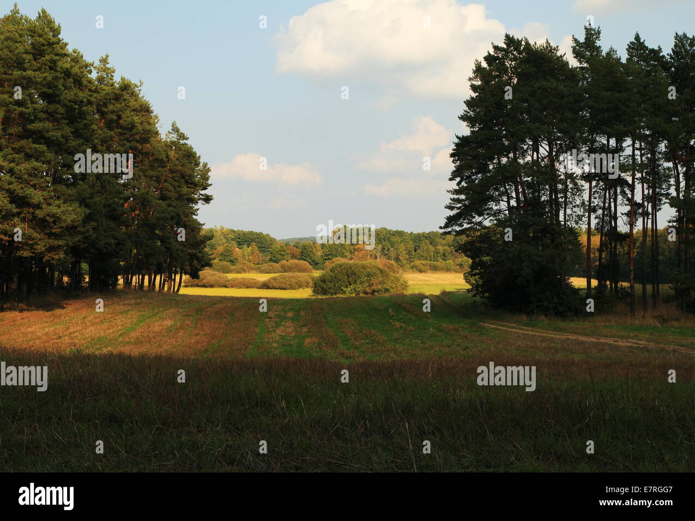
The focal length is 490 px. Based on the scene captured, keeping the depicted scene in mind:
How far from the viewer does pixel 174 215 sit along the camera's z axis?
55829 millimetres

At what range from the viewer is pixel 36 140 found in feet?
113

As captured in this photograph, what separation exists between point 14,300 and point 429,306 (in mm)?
35915

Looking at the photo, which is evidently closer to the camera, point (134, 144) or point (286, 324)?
point (286, 324)

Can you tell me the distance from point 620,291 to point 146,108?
173 ft

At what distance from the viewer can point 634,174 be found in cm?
3618

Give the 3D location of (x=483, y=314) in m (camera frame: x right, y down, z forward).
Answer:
(11.95, 4.76, 42.83)

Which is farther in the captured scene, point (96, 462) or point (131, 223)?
point (131, 223)

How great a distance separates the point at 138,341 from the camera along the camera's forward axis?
86.7 ft

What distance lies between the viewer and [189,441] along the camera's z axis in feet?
17.1

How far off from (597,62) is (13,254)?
44.3 meters

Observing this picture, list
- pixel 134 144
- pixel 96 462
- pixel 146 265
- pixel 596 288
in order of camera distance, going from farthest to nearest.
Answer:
pixel 146 265, pixel 134 144, pixel 596 288, pixel 96 462

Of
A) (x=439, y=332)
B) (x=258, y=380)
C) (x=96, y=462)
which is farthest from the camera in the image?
(x=439, y=332)

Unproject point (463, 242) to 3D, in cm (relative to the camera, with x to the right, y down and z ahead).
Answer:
(1029, -157, 4329)

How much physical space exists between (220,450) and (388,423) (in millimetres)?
1965

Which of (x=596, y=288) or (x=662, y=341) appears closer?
(x=662, y=341)

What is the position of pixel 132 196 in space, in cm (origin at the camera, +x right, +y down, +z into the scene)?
(-2122, -631, 4798)

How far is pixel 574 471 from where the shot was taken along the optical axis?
4.48m

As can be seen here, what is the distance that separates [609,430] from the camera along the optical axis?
18.0 feet

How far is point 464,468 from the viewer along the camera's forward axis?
4.59 metres

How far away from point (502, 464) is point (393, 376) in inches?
183

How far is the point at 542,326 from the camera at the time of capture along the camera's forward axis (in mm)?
34336

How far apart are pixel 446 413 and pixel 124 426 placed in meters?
3.81
